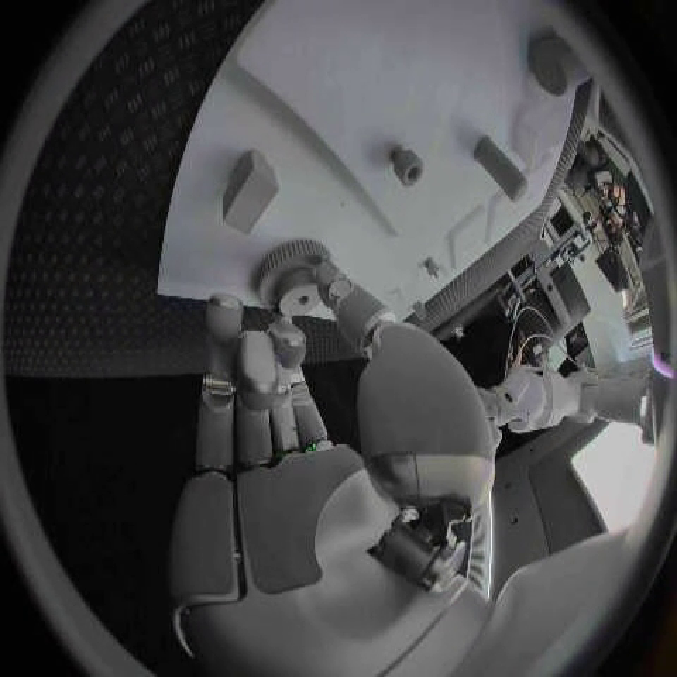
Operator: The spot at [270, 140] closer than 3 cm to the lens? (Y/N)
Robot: N
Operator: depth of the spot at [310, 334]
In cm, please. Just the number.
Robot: 25.3
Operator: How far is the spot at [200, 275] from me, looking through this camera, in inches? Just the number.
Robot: 4.0
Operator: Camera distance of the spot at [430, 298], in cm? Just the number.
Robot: 34.2
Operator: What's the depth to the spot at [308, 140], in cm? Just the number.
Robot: 6.8
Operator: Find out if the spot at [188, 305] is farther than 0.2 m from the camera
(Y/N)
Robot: N
